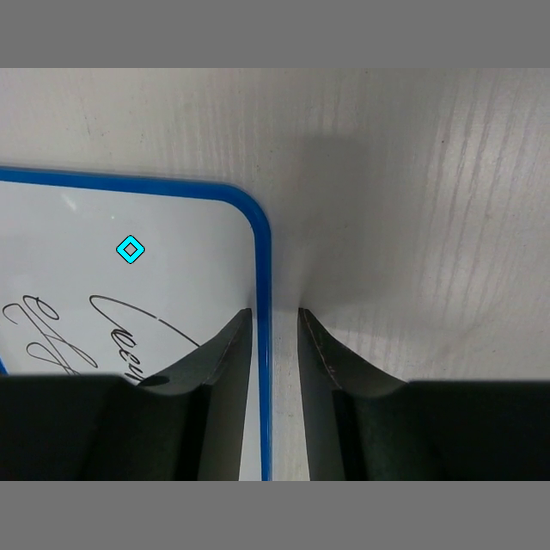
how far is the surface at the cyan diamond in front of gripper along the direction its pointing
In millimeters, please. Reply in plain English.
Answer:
Counting only the direction the gripper points, the surface at the cyan diamond is ahead of the jaw tips by 33 mm.
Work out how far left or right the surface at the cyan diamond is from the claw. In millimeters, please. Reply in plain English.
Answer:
The left/right gap between the gripper fingers and the surface at the cyan diamond measures 70 mm to the left.
